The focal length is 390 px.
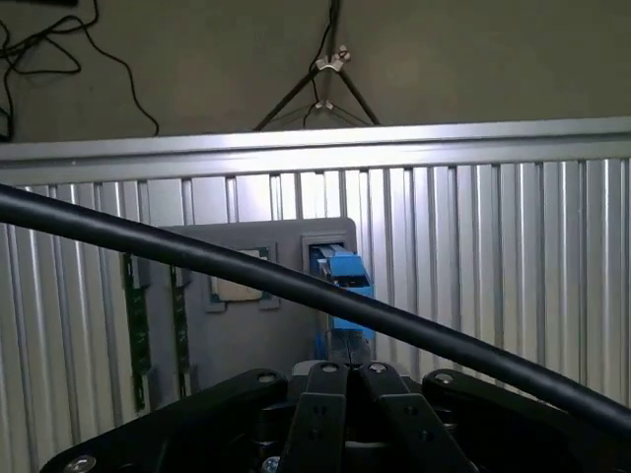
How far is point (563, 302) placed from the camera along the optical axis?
0.36 metres

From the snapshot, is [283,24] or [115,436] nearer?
[115,436]

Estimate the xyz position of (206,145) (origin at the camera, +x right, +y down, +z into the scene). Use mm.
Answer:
(-95, -84, 340)

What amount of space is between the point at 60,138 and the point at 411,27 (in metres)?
1.14

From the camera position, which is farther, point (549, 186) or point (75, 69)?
point (75, 69)

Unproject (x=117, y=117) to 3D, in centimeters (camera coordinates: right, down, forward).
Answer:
(-59.8, -37.3, 116.7)

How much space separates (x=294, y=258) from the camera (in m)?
0.34

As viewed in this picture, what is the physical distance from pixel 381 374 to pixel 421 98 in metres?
1.25

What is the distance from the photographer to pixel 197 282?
0.34 m

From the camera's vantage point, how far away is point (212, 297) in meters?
0.33

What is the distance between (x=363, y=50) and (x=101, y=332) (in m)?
1.15

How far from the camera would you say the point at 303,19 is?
46.77 inches

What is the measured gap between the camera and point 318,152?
13.62 inches

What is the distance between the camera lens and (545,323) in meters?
0.36

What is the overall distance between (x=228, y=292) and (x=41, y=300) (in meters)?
0.17

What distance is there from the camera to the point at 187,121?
117.3 centimetres

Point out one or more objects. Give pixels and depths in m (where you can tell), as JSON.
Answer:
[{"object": "disk", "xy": [340, 273], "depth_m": 0.183}, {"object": "holder", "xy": [237, 339], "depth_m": 0.343}, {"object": "black cable", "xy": [148, 246]}]

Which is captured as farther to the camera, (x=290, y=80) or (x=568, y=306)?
(x=290, y=80)
